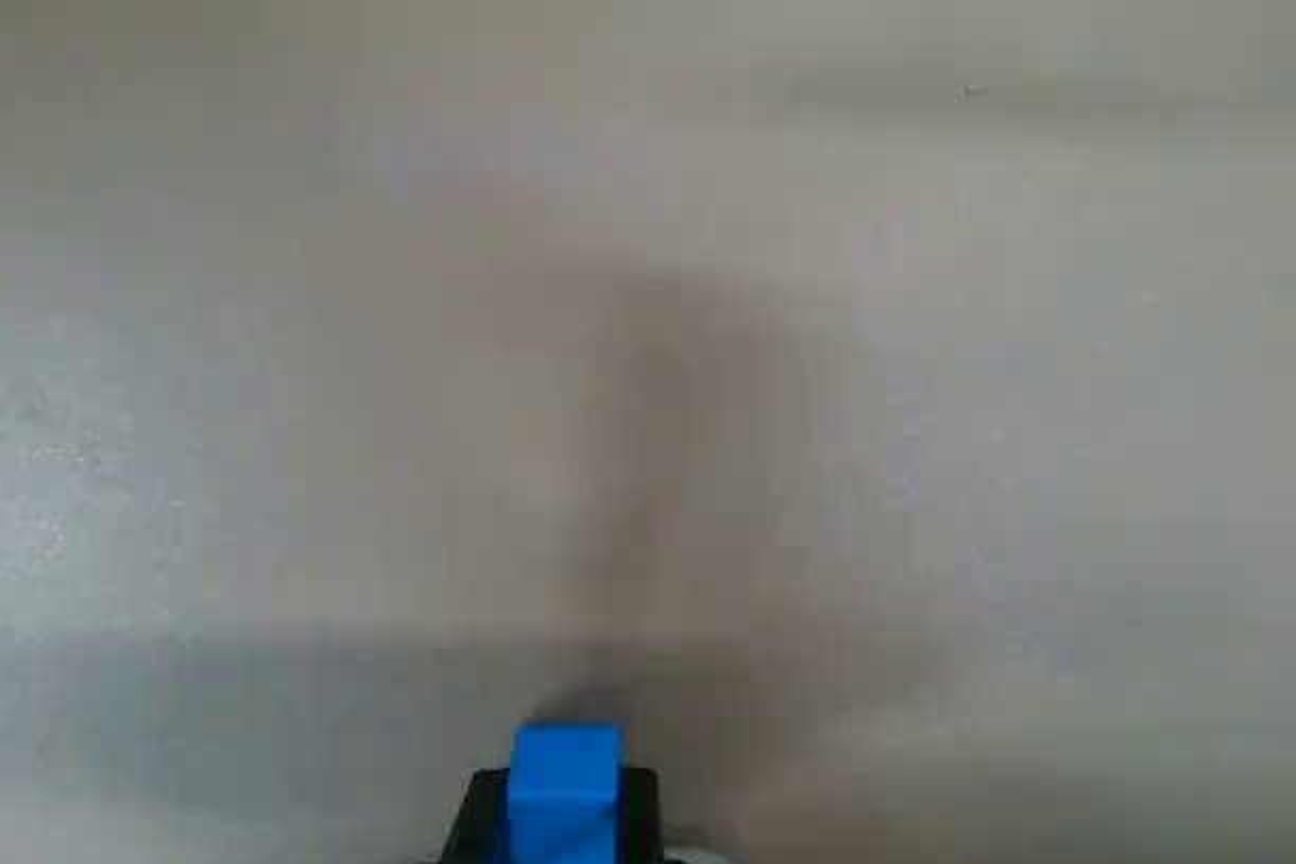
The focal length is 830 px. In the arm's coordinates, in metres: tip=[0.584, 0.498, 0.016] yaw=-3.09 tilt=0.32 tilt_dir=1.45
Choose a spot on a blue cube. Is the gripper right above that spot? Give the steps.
Blue cube: at (564, 796)
Going straight down, the gripper lands at: (570, 804)
Error right in the image ≈ 0.002 m
Error up in the image ≈ 0.015 m
Image right, in the arm's axes = (cos(yaw), sin(yaw)) = (cos(-3.09), sin(-3.09)) = (-0.999, -0.052)
Image up, in the arm's axes = (-sin(yaw), cos(yaw)) = (0.052, -0.999)
Move = error right * image right + error up * image up = 0.002 * (-0.999, -0.052) + 0.015 * (0.052, -0.999) = (-0.001, -0.015) m
Target = tip + move = (0.584, 0.498) + (-0.001, -0.015) = (0.583, 0.483) m
Length of the move = sqrt((-0.001)^2 + (-0.015)^2) = 0.015 m
Lined up (within 0.02 m)? 0.015 < 0.02, so yes
